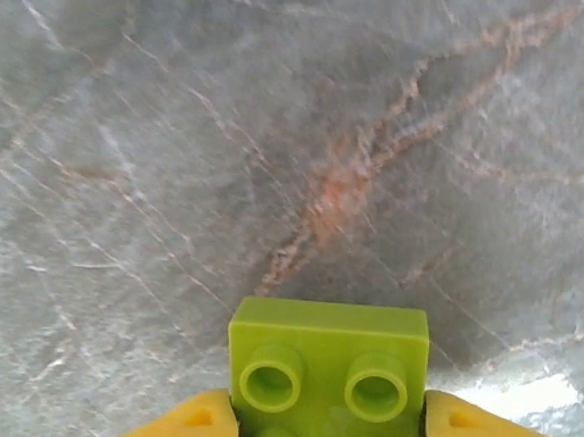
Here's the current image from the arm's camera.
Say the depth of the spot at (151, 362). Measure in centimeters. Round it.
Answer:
11 cm.
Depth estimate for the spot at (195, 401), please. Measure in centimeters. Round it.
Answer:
9 cm.
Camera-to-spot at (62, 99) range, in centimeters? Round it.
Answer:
10 cm.
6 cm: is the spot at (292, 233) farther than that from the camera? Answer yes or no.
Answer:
Yes.
